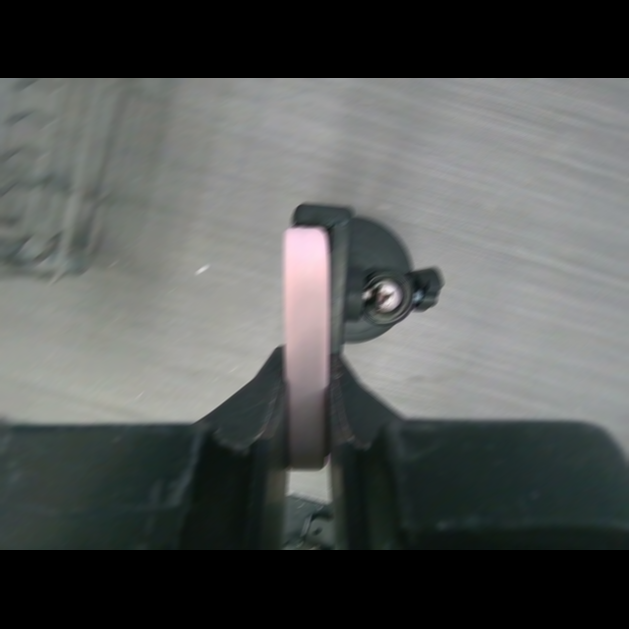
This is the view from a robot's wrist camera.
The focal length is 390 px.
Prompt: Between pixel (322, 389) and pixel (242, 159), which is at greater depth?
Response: Pixel (242, 159)

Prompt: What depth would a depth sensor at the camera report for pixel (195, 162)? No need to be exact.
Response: 33 cm

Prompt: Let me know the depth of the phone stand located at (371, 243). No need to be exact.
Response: 34 cm

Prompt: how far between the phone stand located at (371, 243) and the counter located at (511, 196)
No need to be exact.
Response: 13 cm

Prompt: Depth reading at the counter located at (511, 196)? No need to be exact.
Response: 34 cm

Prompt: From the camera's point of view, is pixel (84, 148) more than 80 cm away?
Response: No

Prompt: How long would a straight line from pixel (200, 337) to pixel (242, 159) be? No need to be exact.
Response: 16 cm

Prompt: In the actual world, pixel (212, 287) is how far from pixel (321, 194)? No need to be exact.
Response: 13 cm

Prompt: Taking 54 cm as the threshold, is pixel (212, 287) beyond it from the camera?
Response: No

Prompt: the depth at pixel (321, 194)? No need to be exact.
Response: 34 cm

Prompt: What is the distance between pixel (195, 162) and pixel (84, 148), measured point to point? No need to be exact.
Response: 10 cm

